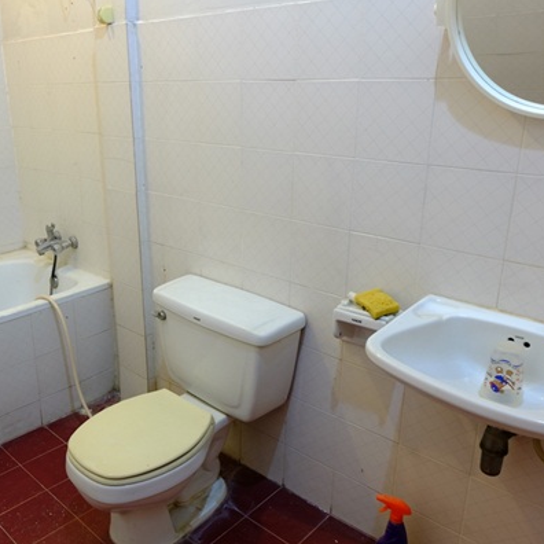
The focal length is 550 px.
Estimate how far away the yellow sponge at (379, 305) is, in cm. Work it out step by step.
Edges: (364, 291), (394, 315)
Physical span ≈ 10.4 cm
Apparent span = √((394 − 364)² + (315 − 291)²) = 38 px
Depth = focal length × physical span / apparent span = 550 × 10.4 / 38 = 150.5 cm
